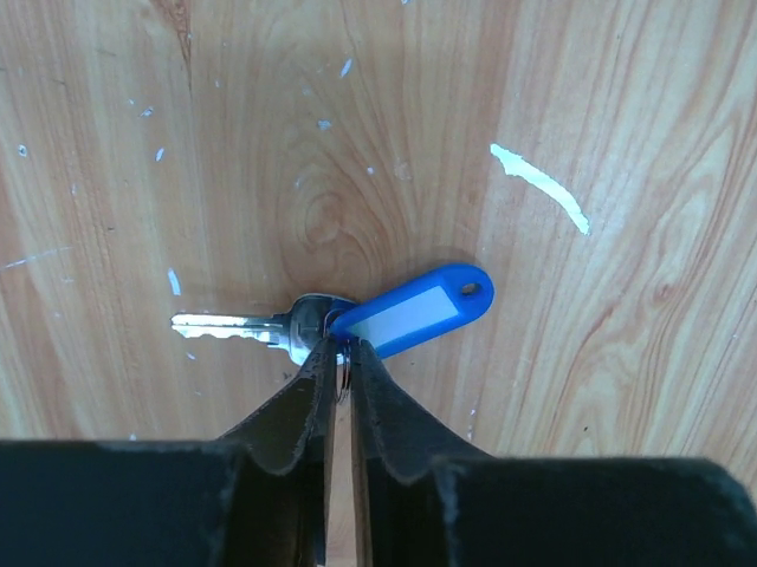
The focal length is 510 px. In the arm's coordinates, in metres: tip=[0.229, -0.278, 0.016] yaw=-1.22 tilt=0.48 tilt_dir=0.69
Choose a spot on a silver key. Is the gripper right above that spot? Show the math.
Silver key: at (289, 331)
Going straight down, the gripper lands at: (347, 338)
Gap right in the picture ≈ -0.017 m
Gap up in the picture ≈ 0.002 m
Picture right, in the arm's axes = (cos(yaw), sin(yaw)) = (cos(-1.22), sin(-1.22)) = (0.344, -0.939)
Picture up, in the arm's axes = (-sin(yaw), cos(yaw)) = (0.939, 0.344)
Move = gap right × picture right + gap up × picture up = -0.017 × (0.344, -0.939) + 0.002 × (0.939, 0.344) = (-0.004, 0.017) m
Target = tip + move = (0.229, -0.278) + (-0.004, 0.017) = (0.225, -0.261) m
Distance to move = √((-0.004)² + 0.017²) = 0.017 m
Lined up (within 0.02 m)? 0.017 < 0.02, so yes
